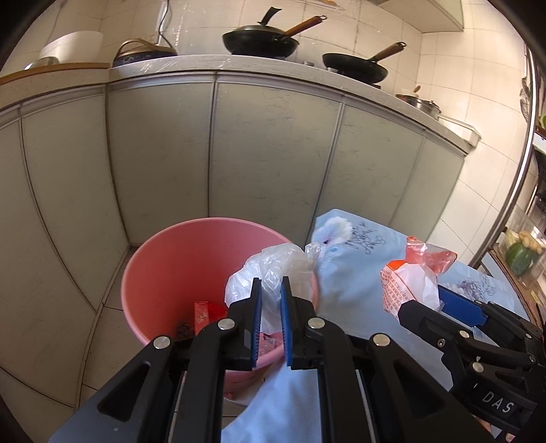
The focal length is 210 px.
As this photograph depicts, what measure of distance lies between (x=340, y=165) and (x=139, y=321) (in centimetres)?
71.7

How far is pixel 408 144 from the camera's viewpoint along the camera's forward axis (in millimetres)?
647

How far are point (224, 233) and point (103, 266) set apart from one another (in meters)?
0.604

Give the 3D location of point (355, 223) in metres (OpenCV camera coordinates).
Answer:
(0.146, -0.014, 0.346)

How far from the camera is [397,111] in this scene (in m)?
0.562

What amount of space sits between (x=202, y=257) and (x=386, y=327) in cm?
28.1

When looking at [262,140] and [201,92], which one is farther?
[262,140]

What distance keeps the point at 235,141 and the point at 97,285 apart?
0.681 meters

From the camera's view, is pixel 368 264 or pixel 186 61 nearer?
pixel 368 264

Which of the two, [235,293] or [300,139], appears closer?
[235,293]

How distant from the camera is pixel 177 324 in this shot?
0.321 metres

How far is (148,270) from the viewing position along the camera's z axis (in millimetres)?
237

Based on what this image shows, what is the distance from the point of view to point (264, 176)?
68.6 centimetres

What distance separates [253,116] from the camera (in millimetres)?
561

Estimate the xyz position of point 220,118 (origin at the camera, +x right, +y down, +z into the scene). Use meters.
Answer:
(-0.152, -0.339, 0.553)

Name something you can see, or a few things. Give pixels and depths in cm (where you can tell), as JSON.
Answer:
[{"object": "pink bin", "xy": [177, 259], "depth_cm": 29.3}, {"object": "clear plastic bag", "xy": [273, 269]}]

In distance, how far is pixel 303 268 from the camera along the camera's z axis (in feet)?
0.456

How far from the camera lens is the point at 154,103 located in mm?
482
